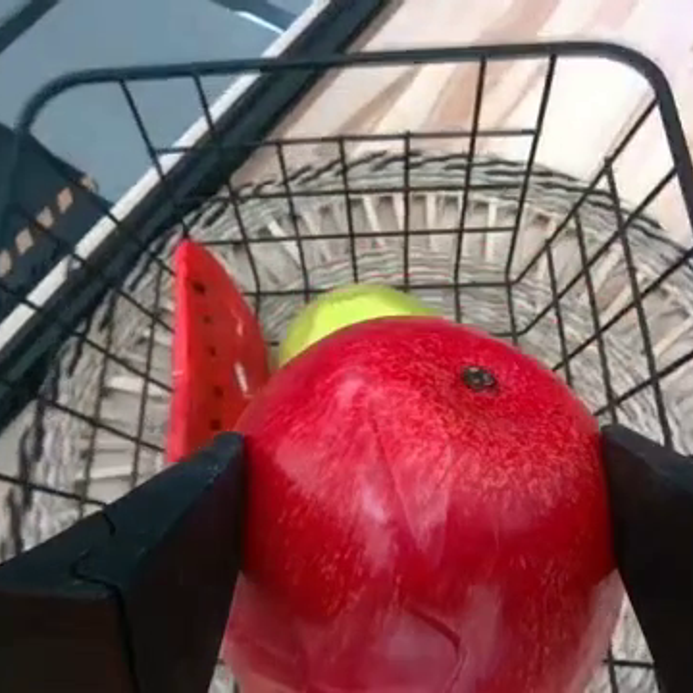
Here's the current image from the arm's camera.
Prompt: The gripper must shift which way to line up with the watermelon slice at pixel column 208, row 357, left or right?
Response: It's left for the watermelon slice at pixel column 208, row 357.

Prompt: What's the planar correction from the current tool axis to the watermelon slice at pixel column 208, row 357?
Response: Move the gripper 7.0 cm left and 3.1 cm down.

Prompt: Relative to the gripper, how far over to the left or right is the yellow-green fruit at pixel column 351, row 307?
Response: Just about 1.3 cm left.

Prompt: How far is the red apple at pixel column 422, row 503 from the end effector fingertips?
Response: It measures 2.0 cm.

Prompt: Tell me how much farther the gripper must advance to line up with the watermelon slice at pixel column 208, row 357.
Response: 13.5 cm.

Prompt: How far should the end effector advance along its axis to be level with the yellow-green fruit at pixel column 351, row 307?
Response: Something like 13.7 cm.

